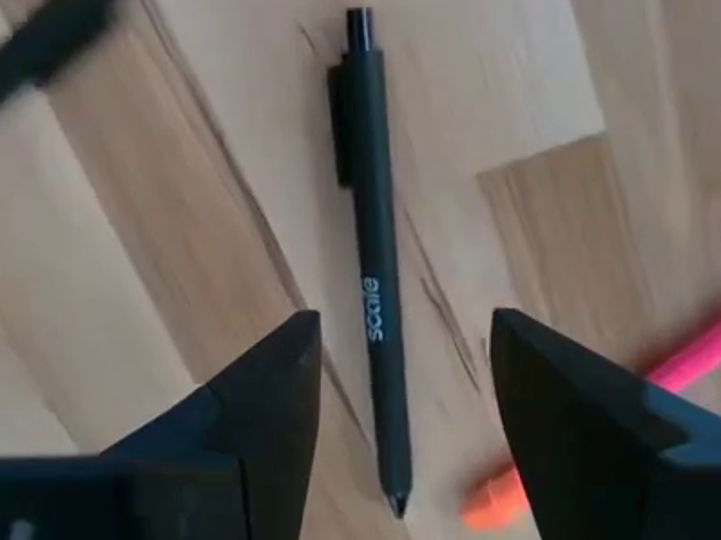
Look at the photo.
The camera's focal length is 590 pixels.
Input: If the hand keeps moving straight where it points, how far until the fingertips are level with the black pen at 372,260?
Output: ~4.3 cm.
